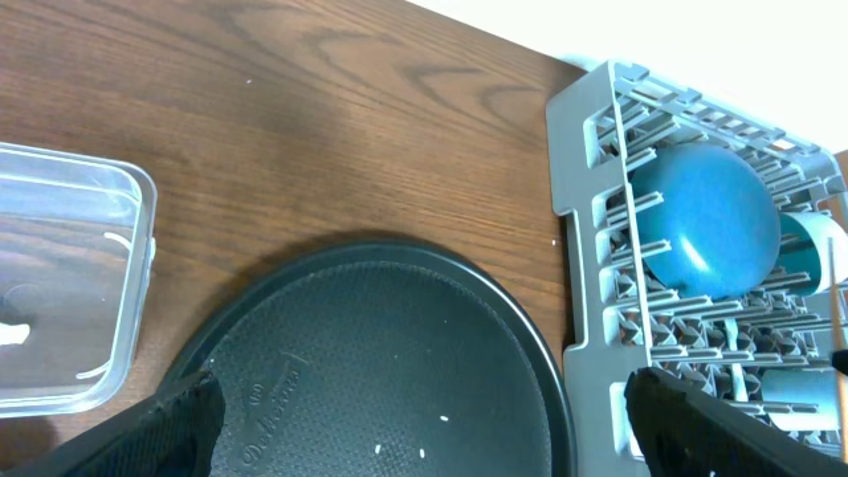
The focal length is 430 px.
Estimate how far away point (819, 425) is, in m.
0.498
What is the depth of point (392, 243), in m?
0.393
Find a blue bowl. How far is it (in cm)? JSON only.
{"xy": [717, 219], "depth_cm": 46.7}
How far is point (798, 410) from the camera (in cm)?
50.2
